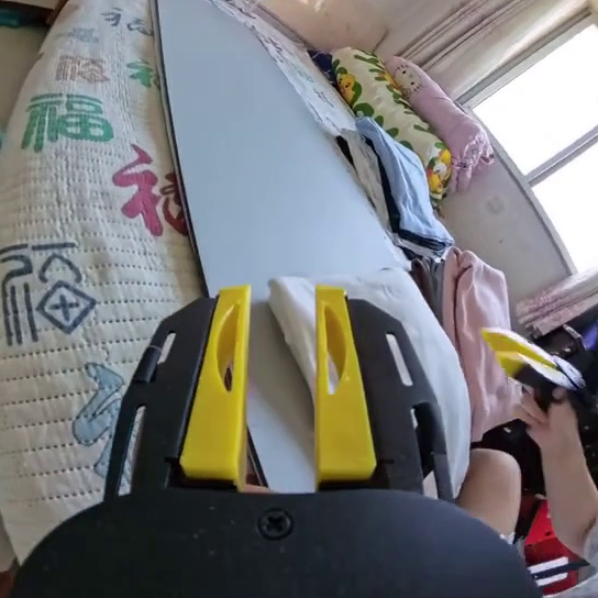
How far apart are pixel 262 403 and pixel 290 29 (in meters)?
2.452

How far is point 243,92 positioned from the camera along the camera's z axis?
1.653 ft

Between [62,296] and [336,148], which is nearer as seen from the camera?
[62,296]

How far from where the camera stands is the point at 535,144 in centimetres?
161.1

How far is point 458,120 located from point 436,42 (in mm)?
951

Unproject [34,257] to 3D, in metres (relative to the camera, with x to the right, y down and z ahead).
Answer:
(-0.180, -0.026, 0.161)

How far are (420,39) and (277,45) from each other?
141.8 cm

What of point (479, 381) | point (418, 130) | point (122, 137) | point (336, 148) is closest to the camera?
point (122, 137)

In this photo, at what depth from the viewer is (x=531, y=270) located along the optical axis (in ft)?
5.136

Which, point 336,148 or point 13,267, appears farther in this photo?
point 336,148

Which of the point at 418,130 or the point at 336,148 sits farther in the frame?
the point at 418,130

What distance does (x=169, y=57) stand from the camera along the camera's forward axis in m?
0.383

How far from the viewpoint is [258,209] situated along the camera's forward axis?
0.341 meters

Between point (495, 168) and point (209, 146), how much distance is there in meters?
2.041

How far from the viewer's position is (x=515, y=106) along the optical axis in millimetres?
1668

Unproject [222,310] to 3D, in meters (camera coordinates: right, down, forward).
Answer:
(-0.026, 0.004, 0.104)

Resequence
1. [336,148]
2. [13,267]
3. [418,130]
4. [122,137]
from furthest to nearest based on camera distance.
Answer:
1. [418,130]
2. [336,148]
3. [122,137]
4. [13,267]

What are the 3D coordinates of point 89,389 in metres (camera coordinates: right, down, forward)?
(-0.122, 0.055, 0.151)

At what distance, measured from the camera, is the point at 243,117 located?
44.3 centimetres

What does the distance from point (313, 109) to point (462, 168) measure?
44.54 inches

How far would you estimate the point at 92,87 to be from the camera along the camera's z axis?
0.858ft

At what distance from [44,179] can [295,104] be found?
0.687 metres

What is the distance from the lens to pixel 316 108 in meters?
0.891
